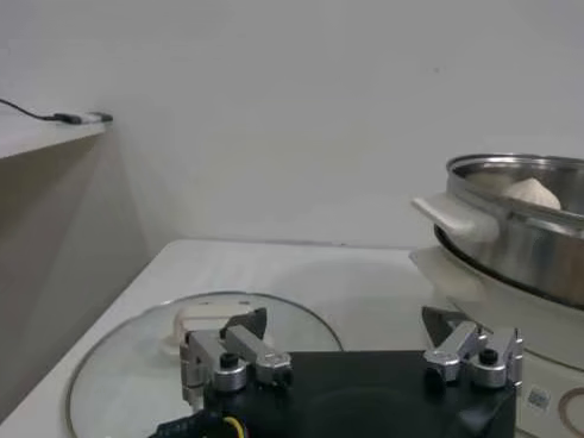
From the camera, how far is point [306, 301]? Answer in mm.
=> 562 millimeters
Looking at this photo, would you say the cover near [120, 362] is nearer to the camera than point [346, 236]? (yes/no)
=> yes
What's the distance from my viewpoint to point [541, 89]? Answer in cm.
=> 61.4 centimeters
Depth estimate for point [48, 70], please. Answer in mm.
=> 674 millimeters
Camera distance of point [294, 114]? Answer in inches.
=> 26.2 inches
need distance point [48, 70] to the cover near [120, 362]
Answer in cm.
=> 50.9 centimeters
